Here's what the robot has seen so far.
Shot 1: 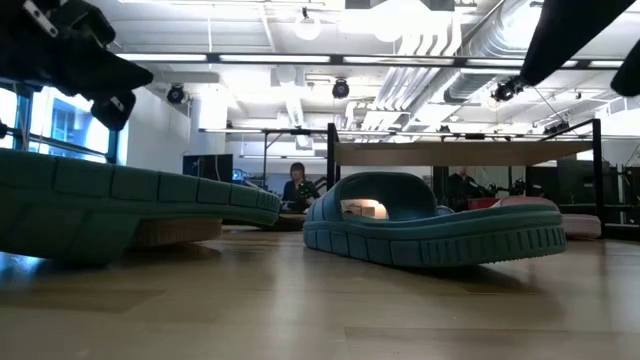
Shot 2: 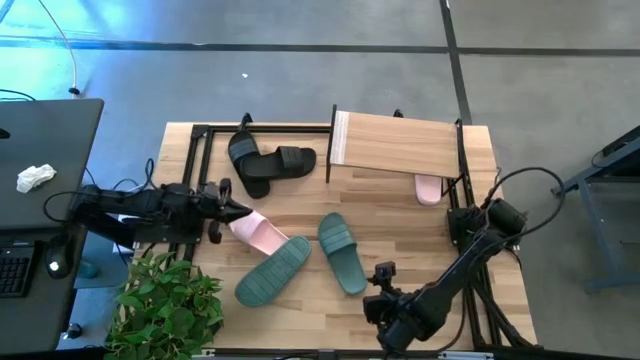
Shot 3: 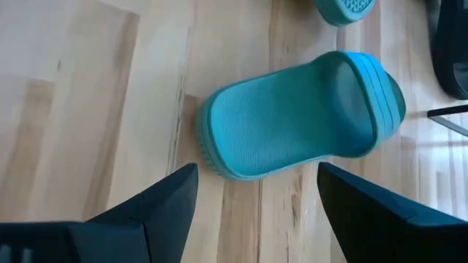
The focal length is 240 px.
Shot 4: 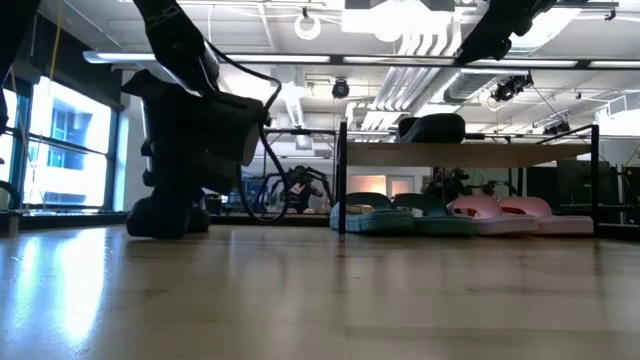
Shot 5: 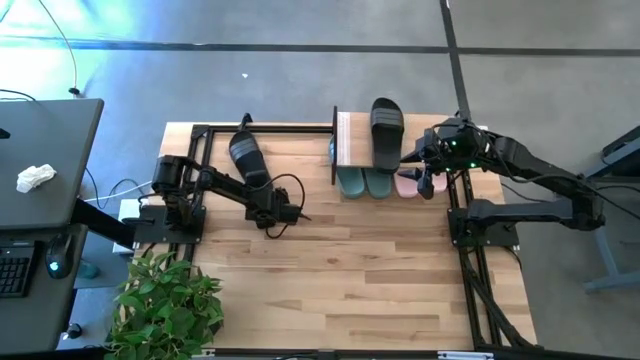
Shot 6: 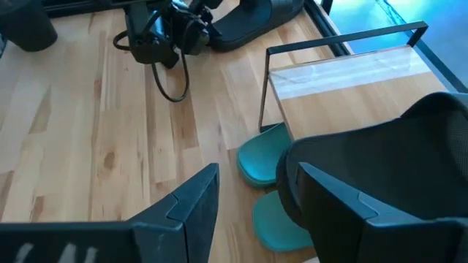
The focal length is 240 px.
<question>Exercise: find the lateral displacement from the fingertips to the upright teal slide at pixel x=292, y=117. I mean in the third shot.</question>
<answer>right: 0.04 metres</answer>
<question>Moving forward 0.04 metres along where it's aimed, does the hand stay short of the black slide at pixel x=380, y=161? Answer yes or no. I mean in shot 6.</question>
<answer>yes</answer>
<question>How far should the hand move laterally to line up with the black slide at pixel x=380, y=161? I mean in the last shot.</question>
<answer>right: 0.11 metres</answer>
